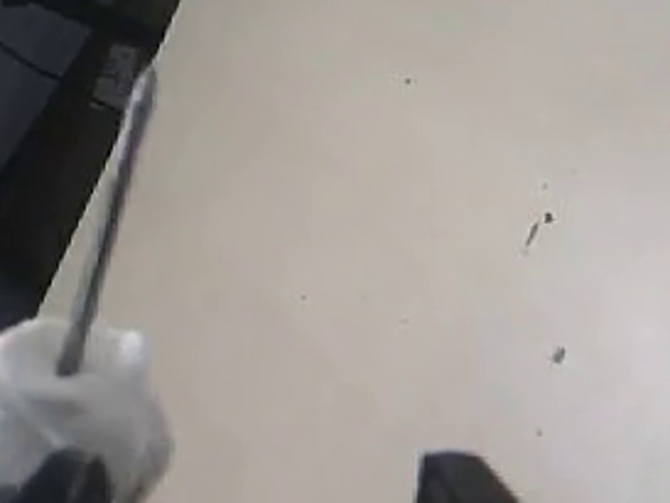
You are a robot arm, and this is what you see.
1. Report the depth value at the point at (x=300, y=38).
65.2 cm.
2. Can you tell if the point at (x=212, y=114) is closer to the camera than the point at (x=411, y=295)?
No.
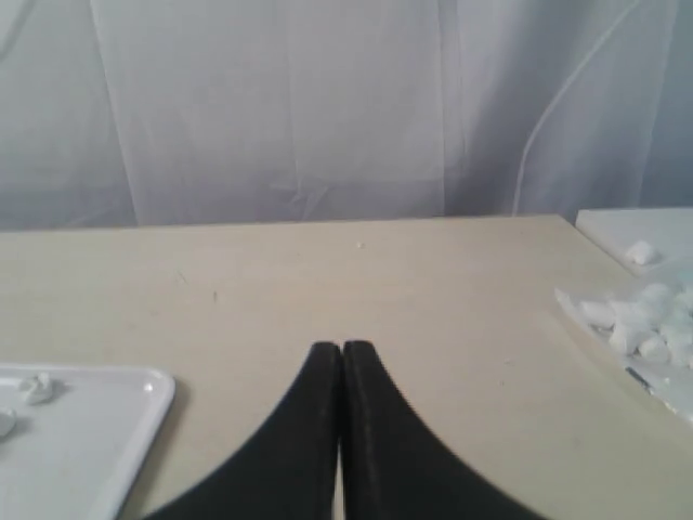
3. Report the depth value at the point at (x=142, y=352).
45.2 cm.
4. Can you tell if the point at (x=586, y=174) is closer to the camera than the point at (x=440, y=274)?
No.
